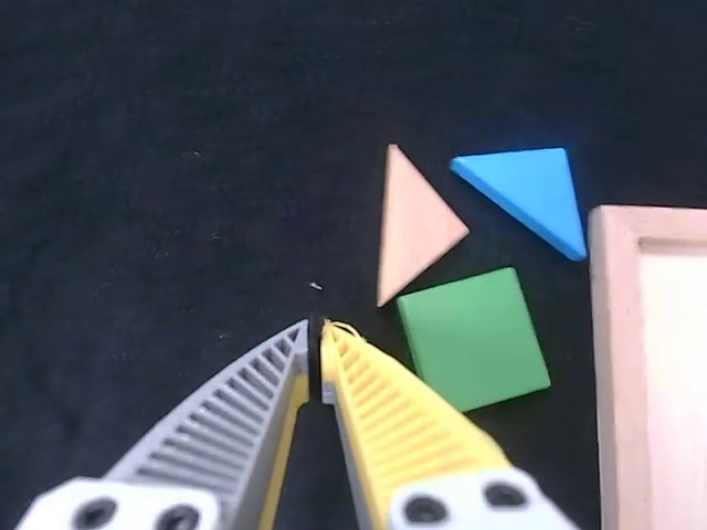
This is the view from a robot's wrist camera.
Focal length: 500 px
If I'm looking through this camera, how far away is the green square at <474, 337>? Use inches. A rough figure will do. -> 6 in
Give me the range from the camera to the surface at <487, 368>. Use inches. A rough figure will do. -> 5 in
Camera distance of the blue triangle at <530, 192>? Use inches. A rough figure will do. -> 6 in
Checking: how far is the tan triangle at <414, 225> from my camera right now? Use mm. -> 146 mm
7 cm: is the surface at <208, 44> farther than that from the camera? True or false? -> true
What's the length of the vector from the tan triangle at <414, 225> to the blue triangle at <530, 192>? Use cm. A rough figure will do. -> 4 cm
